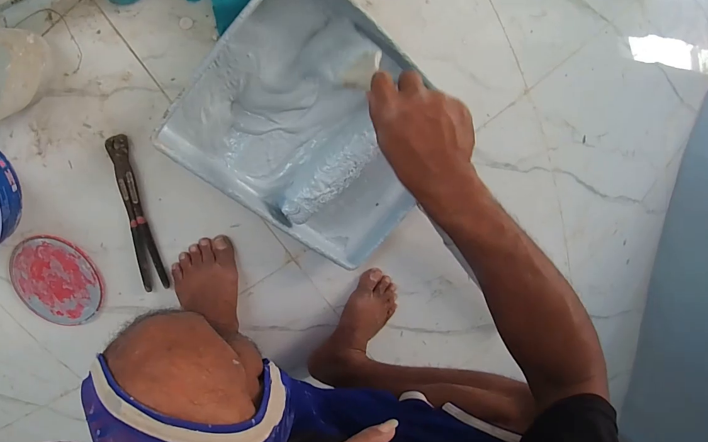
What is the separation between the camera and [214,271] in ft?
1.78

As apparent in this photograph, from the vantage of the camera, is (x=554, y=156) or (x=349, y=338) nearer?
(x=349, y=338)

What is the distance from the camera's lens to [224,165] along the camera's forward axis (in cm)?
48.5

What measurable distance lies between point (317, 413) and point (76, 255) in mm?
427

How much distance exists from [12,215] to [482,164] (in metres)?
0.75

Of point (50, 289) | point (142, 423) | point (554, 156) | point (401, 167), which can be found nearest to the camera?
point (142, 423)

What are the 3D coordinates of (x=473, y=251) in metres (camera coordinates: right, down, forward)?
(0.108, 0.028, 0.337)

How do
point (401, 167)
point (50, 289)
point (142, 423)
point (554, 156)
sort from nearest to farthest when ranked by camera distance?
1. point (142, 423)
2. point (401, 167)
3. point (50, 289)
4. point (554, 156)

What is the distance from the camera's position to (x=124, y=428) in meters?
0.16

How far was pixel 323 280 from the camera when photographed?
0.63 m

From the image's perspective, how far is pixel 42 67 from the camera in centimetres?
32.4

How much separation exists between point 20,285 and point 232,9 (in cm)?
55.9

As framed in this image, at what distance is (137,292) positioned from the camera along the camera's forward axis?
54.2cm

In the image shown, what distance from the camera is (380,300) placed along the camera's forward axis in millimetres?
660

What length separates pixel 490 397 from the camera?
0.42 meters

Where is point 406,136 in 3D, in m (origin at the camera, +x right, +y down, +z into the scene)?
(0.046, -0.071, 0.327)

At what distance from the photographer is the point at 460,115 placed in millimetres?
332

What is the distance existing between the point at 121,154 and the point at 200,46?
0.596ft

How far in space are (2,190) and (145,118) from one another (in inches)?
9.34

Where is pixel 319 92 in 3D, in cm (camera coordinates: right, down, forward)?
(-4.2, -16.7, 48.8)

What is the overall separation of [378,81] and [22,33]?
1.375ft

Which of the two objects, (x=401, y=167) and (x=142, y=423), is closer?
(x=142, y=423)
